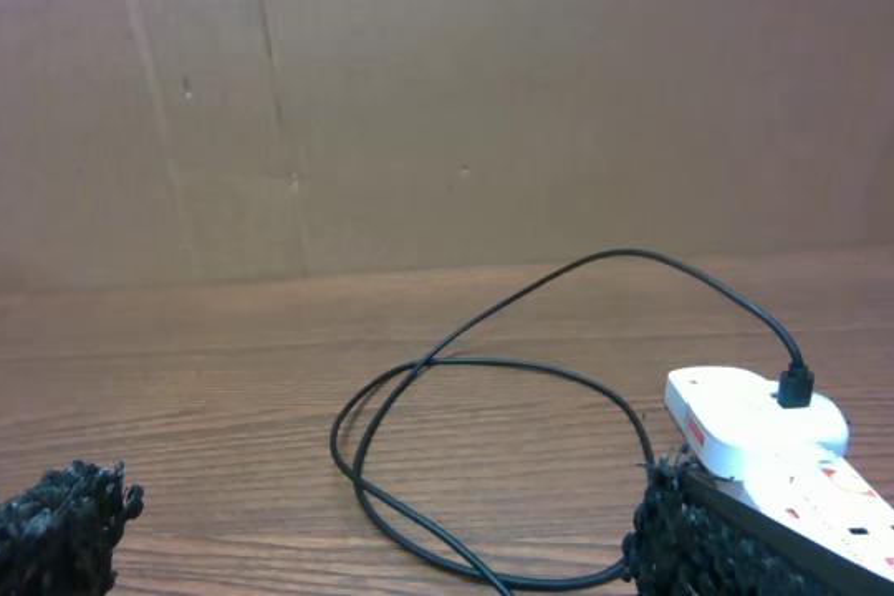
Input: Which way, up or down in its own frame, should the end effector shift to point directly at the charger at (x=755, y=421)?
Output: down
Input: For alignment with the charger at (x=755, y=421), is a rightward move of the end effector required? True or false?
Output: true
